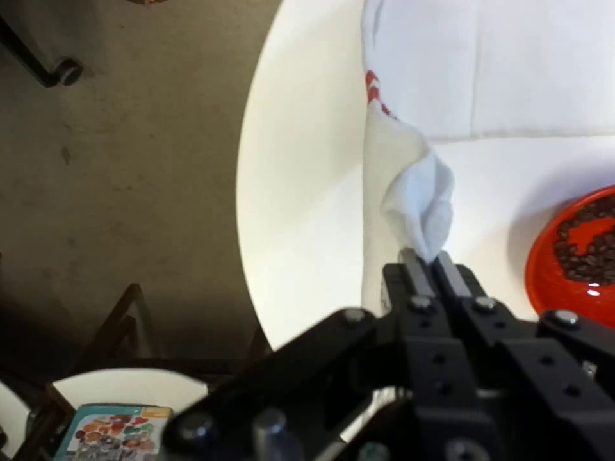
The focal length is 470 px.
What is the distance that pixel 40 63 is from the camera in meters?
1.221

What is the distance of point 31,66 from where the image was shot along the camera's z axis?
120.5 cm

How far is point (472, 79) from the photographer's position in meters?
0.385

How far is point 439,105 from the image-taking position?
402 mm

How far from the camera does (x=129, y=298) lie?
5.278 feet

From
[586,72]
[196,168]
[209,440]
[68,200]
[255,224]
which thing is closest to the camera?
[209,440]

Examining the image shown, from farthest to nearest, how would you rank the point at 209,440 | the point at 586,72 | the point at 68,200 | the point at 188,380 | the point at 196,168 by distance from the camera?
the point at 68,200, the point at 196,168, the point at 188,380, the point at 586,72, the point at 209,440

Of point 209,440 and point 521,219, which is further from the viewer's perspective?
point 521,219

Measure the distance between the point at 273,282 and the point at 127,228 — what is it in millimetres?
1128

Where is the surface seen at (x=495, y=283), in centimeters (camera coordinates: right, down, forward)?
(19.3, 5.5, 47.2)

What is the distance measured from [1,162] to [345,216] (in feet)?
4.729

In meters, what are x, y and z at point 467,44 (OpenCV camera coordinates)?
(0.130, -0.151, 0.373)

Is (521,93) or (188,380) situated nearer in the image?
(521,93)

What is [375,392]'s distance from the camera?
4.96 inches

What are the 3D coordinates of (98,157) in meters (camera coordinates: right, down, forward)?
(-0.615, -0.215, 1.426)

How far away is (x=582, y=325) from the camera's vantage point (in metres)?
0.116

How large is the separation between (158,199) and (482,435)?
1.463 m

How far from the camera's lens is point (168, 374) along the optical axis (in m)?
1.173

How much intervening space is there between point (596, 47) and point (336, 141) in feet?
0.734

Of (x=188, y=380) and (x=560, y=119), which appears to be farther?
(x=188, y=380)

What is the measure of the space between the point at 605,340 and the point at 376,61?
0.326m

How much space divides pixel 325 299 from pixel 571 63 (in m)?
0.332

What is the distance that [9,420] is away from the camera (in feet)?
4.568
